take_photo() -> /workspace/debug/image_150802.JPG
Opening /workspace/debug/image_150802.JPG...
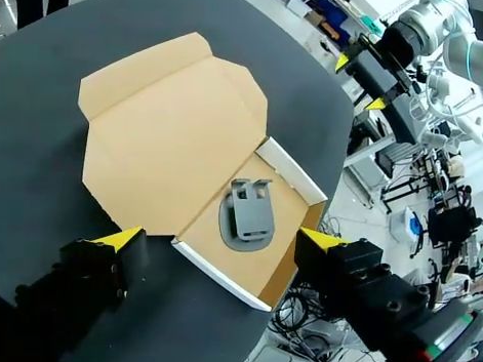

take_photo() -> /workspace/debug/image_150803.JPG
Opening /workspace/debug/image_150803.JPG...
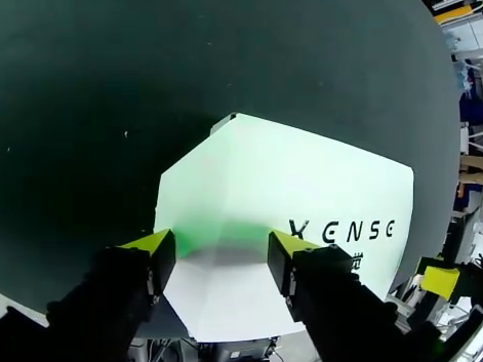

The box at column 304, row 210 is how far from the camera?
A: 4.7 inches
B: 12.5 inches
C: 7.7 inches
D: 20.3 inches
A
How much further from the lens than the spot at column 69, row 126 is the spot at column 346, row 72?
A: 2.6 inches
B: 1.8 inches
A
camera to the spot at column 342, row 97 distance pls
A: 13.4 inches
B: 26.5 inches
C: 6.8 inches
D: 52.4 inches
C
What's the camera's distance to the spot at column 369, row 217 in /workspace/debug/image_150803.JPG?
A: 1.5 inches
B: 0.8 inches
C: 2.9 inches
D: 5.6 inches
D
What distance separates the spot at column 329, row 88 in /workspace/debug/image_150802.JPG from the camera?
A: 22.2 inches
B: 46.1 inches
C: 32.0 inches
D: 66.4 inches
A
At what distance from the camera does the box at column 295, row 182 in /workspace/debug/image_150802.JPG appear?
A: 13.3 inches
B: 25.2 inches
A
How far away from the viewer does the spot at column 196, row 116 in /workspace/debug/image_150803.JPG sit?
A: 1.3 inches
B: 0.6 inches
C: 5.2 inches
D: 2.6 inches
C
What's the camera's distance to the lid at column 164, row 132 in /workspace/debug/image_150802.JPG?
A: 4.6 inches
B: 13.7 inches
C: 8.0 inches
C
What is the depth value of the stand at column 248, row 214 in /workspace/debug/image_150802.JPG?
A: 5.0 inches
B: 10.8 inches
B
